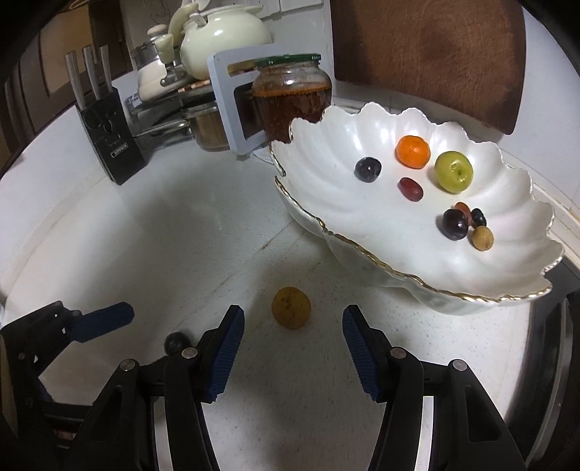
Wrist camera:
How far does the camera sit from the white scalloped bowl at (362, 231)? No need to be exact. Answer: 7in
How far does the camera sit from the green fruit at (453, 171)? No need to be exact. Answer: 7in
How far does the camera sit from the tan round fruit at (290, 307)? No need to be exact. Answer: 5in
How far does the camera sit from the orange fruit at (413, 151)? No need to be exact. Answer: 9in
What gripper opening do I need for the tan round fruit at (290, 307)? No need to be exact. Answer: 1in
